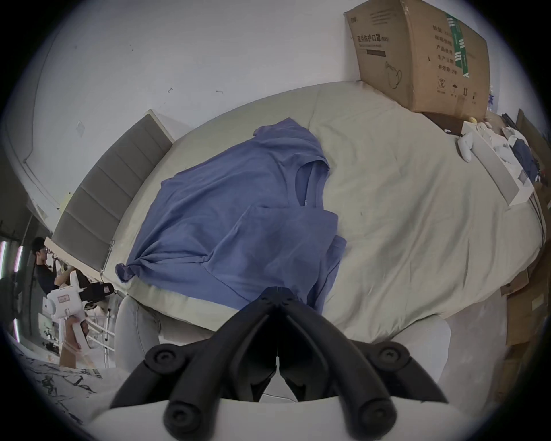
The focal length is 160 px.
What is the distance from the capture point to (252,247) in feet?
0.81

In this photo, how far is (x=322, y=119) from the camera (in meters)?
0.45

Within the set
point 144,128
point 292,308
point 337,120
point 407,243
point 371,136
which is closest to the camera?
point 292,308

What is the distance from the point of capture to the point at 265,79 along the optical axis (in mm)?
774

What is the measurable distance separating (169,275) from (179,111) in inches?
49.42

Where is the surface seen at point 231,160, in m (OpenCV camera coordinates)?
(-0.126, -0.172, 0.438)

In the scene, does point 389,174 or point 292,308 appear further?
point 389,174

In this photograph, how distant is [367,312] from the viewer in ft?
0.54

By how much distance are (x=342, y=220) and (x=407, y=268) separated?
0.412 ft

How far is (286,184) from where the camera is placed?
0.31 m

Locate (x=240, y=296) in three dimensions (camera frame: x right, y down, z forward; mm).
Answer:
(-52, 113, 223)

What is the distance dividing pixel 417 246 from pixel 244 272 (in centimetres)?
26.6

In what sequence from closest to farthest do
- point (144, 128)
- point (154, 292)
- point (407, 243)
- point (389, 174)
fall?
point (407, 243)
point (389, 174)
point (154, 292)
point (144, 128)

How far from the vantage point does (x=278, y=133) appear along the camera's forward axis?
417 mm

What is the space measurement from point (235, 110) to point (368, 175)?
98.2 cm

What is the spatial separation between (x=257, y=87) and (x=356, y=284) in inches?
45.56

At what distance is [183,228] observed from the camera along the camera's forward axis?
1.087ft

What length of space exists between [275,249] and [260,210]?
0.265 feet

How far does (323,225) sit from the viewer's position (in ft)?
0.76

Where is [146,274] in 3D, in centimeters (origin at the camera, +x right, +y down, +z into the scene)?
(-32.2, 13.3, 31.0)

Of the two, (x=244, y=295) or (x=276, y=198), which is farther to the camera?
(x=276, y=198)

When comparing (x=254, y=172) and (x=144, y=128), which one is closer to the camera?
(x=254, y=172)

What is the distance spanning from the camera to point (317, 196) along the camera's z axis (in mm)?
284
